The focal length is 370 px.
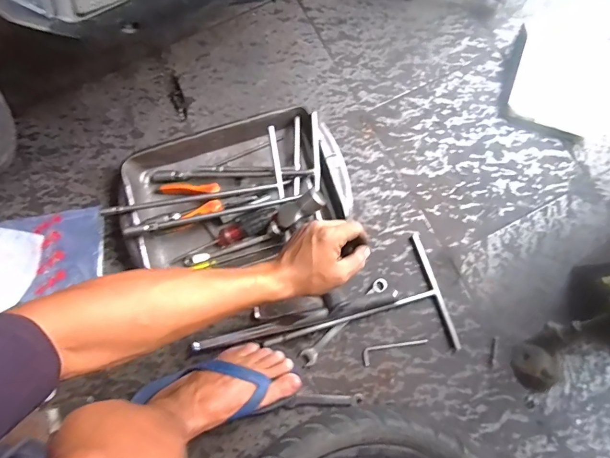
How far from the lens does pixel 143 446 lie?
25.0 cm

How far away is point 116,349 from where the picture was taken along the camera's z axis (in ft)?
1.15

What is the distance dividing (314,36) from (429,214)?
1.330 feet

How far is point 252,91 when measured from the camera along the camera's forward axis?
69.6cm

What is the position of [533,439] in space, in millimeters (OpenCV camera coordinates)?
(353, 326, 578)

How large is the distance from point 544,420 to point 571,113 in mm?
531

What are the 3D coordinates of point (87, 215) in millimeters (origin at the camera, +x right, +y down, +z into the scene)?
(-380, -23, 651)

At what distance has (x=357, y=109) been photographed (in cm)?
69.3

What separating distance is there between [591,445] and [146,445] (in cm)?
66.4

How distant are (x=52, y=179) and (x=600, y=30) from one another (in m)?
1.07

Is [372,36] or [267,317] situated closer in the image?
[267,317]

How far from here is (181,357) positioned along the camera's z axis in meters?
0.60

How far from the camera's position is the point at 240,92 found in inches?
27.34

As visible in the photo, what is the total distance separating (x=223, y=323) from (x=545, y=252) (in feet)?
1.84

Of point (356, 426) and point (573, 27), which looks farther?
point (573, 27)

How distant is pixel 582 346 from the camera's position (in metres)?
0.60

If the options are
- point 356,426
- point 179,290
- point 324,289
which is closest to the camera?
point 179,290

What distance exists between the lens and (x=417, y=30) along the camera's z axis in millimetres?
725

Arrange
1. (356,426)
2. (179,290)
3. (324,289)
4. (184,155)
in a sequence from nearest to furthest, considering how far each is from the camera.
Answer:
(179,290) → (324,289) → (356,426) → (184,155)

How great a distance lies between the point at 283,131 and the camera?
672 mm

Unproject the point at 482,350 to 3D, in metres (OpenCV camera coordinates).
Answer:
(0.290, 0.197, 0.609)

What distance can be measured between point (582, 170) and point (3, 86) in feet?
3.57
